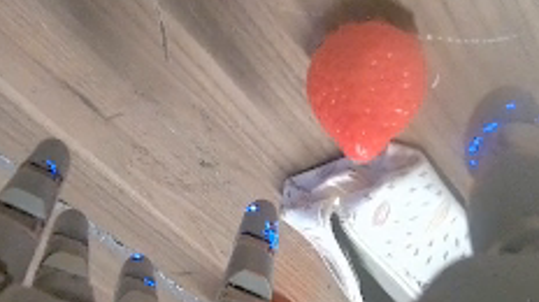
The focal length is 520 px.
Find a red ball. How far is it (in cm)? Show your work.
Pixel: (368, 68)
Opposite edges: (324, 40), (408, 123)
Span in pixels = √((408 - 324)² + (123 - 40)²) = 118 px
True span ≈ 3.9 cm
Depth = focal length · true span / span in pixels = 520 · 3.9 / 118 = 17.2 cm
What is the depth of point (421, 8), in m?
0.181
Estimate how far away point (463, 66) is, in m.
0.194
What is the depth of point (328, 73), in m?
0.177
